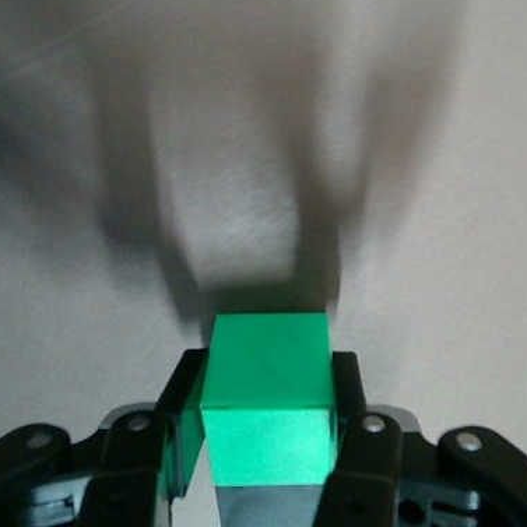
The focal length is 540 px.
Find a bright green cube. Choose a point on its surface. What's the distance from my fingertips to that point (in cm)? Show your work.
Where the fingertips would meet: at (269, 402), depth ≈ 16.4 cm
Bright green cube: at (266, 404), depth ≈ 13.1 cm
Forward = object depth - fingertip depth = 13.1 - 16.4 = -3.3 cm
Right of the fingertips ≈ 0.1 cm
Down from the fingertips ≈ -1.2 cm
Distance = √(forward² + right² + down²) = √((-3.3)² + 0.1² + (-1.2)²) = 3.5 cm
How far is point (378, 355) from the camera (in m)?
0.171
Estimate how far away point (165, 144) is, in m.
0.133
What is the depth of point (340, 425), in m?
0.125
